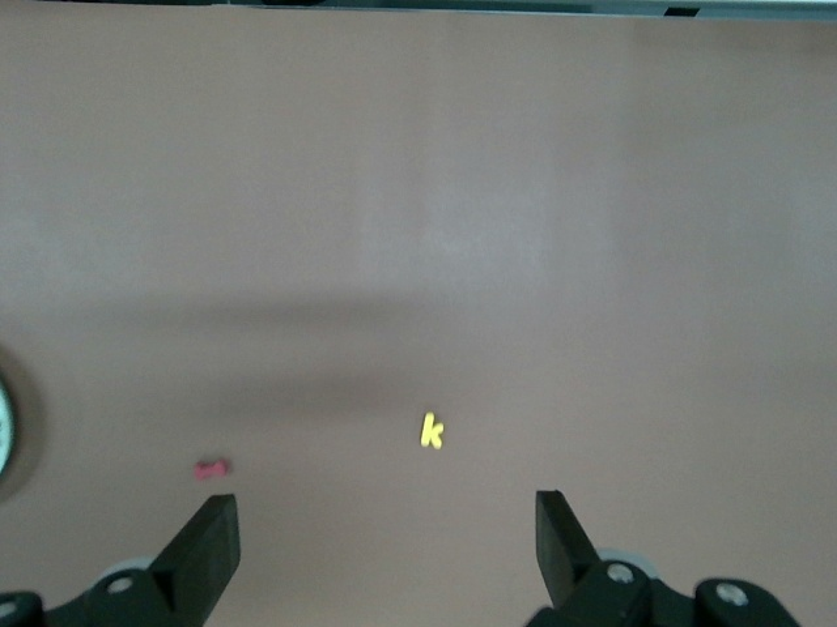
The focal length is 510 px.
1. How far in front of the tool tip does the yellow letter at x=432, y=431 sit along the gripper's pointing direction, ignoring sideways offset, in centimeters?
34.8 centimeters
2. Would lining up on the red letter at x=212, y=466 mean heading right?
no
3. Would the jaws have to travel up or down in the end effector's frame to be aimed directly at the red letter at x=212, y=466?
down
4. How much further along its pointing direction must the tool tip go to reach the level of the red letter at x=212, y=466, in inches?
13.4 inches
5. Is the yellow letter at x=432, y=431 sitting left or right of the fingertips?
right
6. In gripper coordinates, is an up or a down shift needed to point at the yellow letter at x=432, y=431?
down
